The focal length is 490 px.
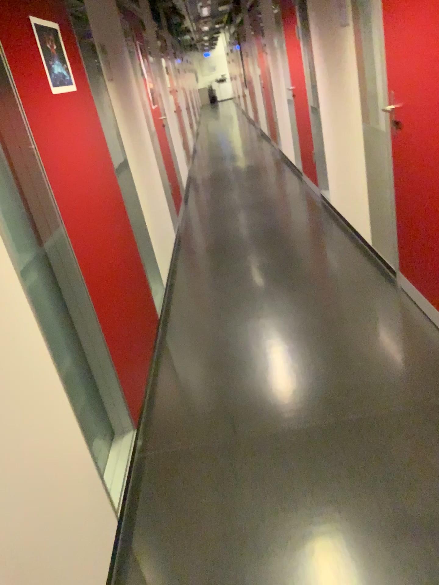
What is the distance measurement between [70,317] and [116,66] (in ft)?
7.96

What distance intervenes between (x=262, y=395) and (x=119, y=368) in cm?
68

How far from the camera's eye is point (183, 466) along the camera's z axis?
1.99 m

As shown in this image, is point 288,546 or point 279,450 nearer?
point 288,546

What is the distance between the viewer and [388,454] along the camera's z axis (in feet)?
5.98

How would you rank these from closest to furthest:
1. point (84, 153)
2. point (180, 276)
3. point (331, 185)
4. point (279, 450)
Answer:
point (279, 450)
point (84, 153)
point (180, 276)
point (331, 185)

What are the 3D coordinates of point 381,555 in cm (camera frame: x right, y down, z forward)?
(49, 81, 147)

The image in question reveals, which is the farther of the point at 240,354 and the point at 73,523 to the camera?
the point at 240,354

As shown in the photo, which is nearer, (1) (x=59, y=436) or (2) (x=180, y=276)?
(1) (x=59, y=436)

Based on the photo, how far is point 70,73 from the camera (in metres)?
2.25

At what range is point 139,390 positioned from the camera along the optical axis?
2.37 m

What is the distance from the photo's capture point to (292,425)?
2.07 m

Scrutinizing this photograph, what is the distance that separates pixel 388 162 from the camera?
262 centimetres

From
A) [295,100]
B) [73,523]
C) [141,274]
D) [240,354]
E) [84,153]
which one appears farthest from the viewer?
[295,100]

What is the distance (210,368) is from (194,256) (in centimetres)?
179

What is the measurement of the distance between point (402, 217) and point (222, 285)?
1397mm

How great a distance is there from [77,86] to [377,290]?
80.2 inches

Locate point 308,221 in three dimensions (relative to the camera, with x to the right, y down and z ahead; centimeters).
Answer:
(84, -60, 453)

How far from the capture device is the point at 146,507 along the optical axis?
71.9 inches

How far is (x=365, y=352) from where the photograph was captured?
2441 mm

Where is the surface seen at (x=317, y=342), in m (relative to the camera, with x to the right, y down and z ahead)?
(0.53, 0.30, 2.61)

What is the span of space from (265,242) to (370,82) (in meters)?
1.83

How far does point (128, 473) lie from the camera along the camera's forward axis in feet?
6.41
